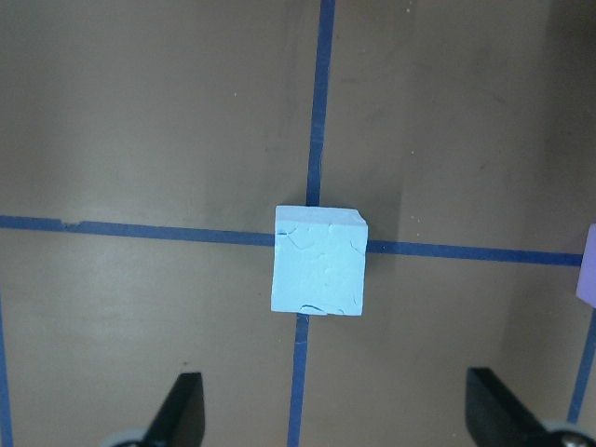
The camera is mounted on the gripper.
How far off is the point at (324, 31) from whoever took this picture? Give it in inches. Answer: Close to 11.9 in.
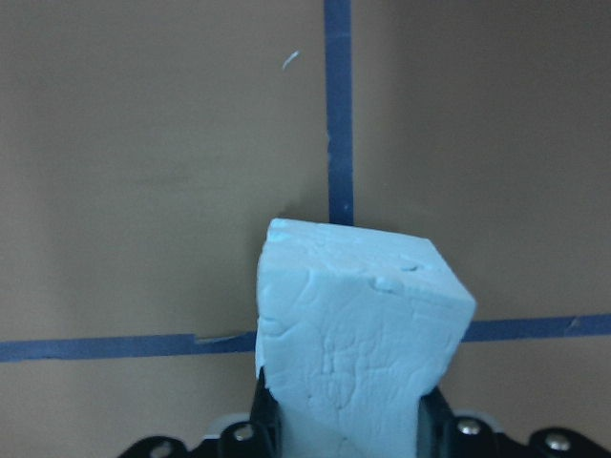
How far off is the point at (46, 288) from whoever took this picture? Give it in inches. Answer: Close to 7.3 in.
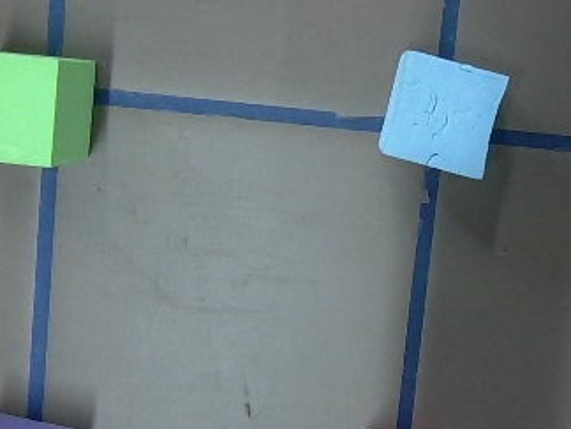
How far off is the point at (259, 248) from whoever took this picture? Give it in inches. Answer: Close to 21.0 in.
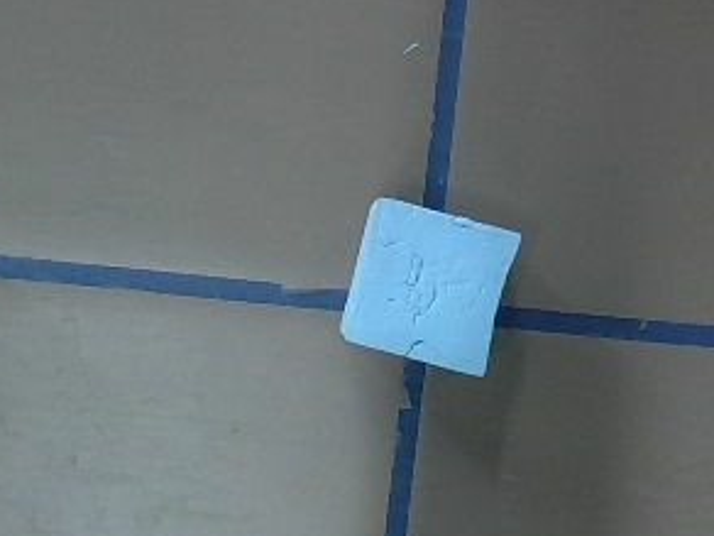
How far off is the point at (3, 123) from whoever took this picture? Give it in inches. Answer: Close to 20.3 in.
